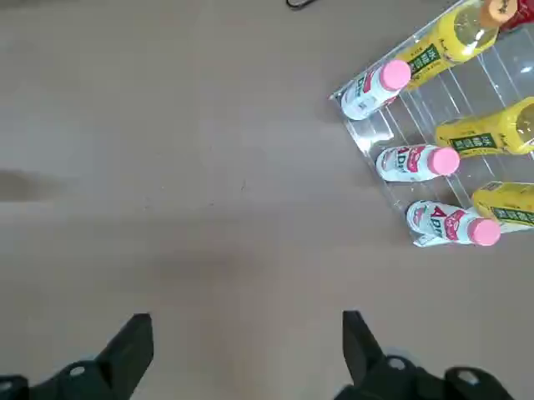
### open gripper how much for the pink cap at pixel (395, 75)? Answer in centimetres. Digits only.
4.1

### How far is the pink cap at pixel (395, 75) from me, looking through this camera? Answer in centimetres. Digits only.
44.4

